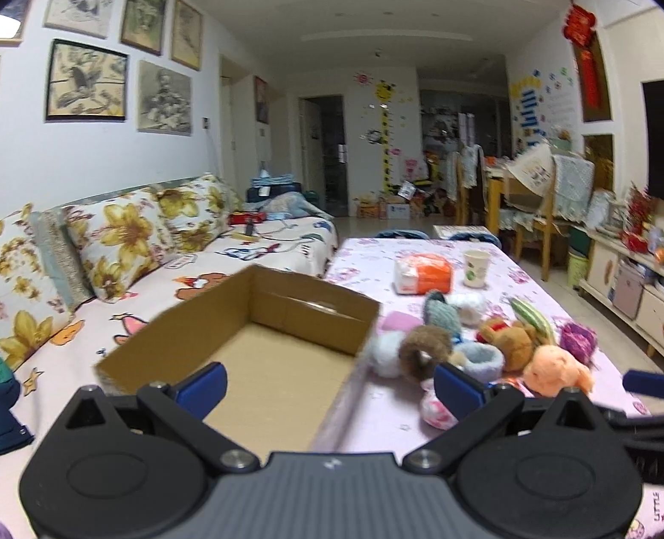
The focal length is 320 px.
[request] Tell me the distance between the camera and the cardboard box located at column 270, row 333. Measure in millimeters. Answer in JSON.
[reply] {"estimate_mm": 439}
[request] Which of the floral sofa located at column 120, row 231 and pixel column 451, row 377 is the camera farther from? Answer in JSON.
[reply] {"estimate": "floral sofa located at column 120, row 231"}
[request] Camera-wise, pixel column 220, row 261 or pixel column 135, row 343, which is closer? Answer in JSON.
[reply] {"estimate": "pixel column 135, row 343"}
[request] From this vantage point, how far off is pixel column 562, row 94? Measure in millimeters. Answer in JSON.
[reply] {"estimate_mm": 1608}
[request] Is pixel column 356, row 166 more than 2000 mm from where the picture was taken? Answer in JSON.
[reply] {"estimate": true}
[request] What's the 3D distance the floral sofa located at column 120, row 231 to the cardboard box located at column 270, row 333? Measure in millimeters. Answer in JSON.
[reply] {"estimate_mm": 788}
[request] Which is closer: pixel column 384, row 356, pixel column 145, row 198? Answer in JSON.
[reply] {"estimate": "pixel column 384, row 356"}
